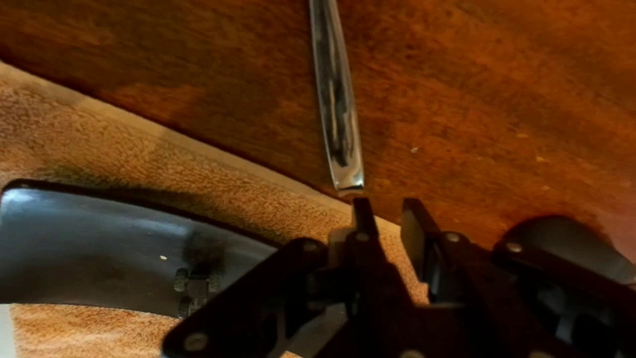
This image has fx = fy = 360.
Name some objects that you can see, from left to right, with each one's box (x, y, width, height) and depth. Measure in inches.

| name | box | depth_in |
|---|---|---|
| tan towel | [0, 63, 426, 295] | 6.4 |
| black plastic object | [0, 180, 277, 137] | 7.1 |
| silver metal utensil | [310, 0, 54, 195] | 6.4 |
| black plastic object | [503, 216, 133, 69] | 8.9 |

